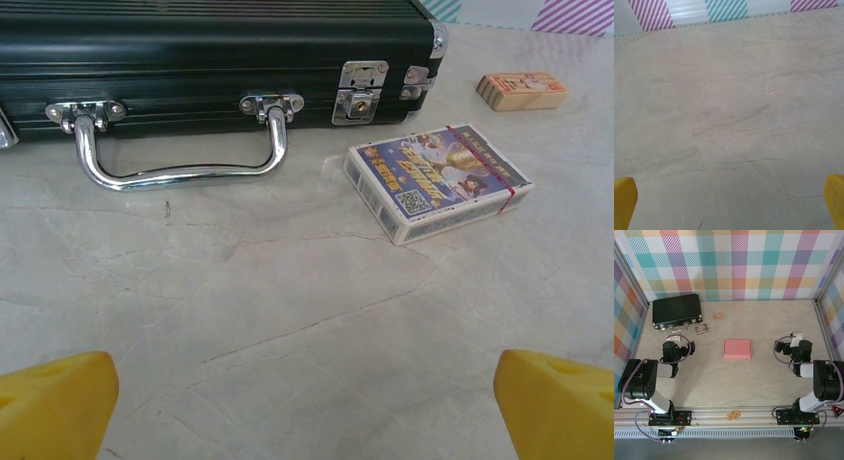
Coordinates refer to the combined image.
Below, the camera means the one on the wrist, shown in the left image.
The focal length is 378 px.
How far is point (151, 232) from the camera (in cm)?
18.0
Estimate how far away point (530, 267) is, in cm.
19.3
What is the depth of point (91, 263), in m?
0.167
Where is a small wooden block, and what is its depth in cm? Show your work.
Pixel: (520, 90)
Edge pixels: (478, 94), (564, 88)
Size in the image = sqrt((564 - 478)**2 + (94 - 88)**2) = 86 px
Real size ~ 6.4 cm
Depth = focal length * real size / size in the image = 378 * 6.4 / 86 = 28.1 cm
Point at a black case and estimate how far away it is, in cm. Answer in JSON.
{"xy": [211, 48], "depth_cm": 17.9}
